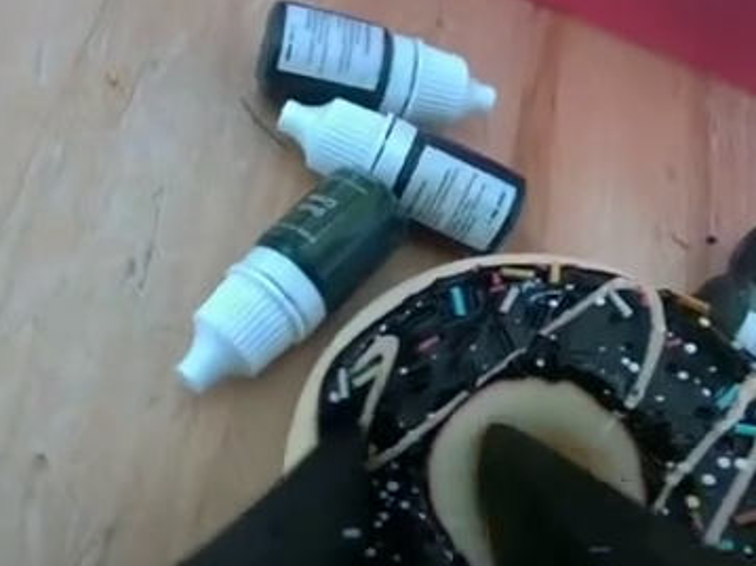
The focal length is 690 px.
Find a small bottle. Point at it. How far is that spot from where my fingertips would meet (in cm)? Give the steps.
Where the fingertips would meet: at (420, 448), depth: about 11.0 cm
Small bottle: at (331, 57), depth: about 12.9 cm
Ahead = object depth - fingertip depth = 12.9 - 11.0 = 1.9 cm
Right of the fingertips: about -1.5 cm
Down from the fingertips: about -7.1 cm
Total distance = sqrt(ahead^2 + right^2 + down^2) = sqrt(1.9^2 + (-1.5)^2 + (-7.1)^2) = 7.5 cm
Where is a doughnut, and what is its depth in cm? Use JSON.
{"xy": [527, 341], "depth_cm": 10.6}
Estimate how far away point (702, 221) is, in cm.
16.9
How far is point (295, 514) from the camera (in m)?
0.074
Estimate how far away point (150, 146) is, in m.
0.131
